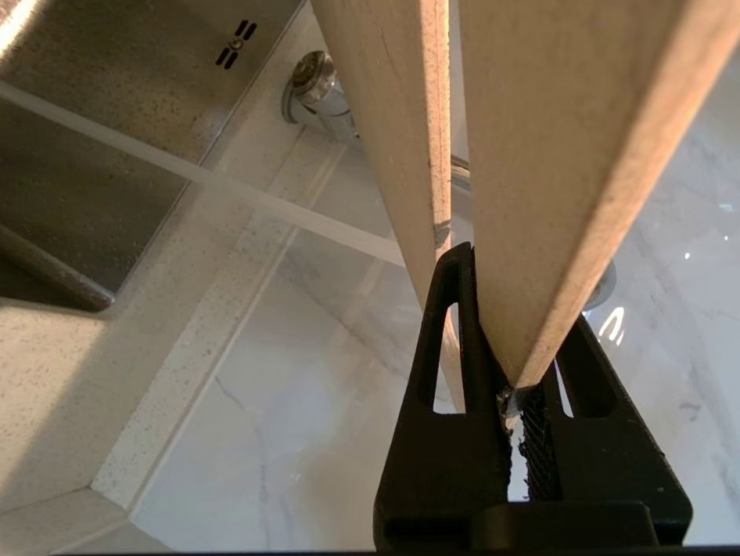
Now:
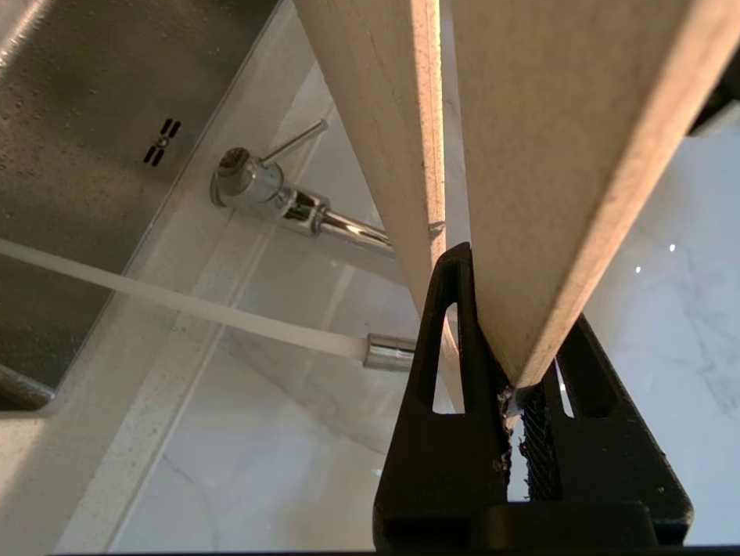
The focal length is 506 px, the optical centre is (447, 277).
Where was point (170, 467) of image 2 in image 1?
[221, 390]
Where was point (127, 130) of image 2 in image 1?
[200, 29]
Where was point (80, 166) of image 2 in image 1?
[151, 64]
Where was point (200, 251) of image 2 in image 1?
[266, 169]
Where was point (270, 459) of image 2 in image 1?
[323, 392]
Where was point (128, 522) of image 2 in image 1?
[178, 440]
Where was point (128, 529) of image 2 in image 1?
[177, 449]
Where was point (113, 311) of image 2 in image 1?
[177, 218]
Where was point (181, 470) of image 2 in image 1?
[233, 394]
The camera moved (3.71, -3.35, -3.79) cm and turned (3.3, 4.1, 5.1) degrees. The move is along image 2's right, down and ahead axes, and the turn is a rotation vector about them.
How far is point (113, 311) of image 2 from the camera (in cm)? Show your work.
Match in image 1: (177, 218)
Lens distortion: small
Without the rotation = (177, 218) rotated by (-3.3, -4.1, -5.1) degrees = (127, 272)
Disparity in y = 272 - 311 = -39 px
Pixels from centre = 272 - 277 = -5 px
Depth = (focal length * move down - pixels from centre * move ahead) / disparity = (506 * (-3.35) - (-5) * (-3.79)) / (-39) = (-1695.1 - 18.95) / (-39) = -1714.05 / (-39) = 43.9 cm
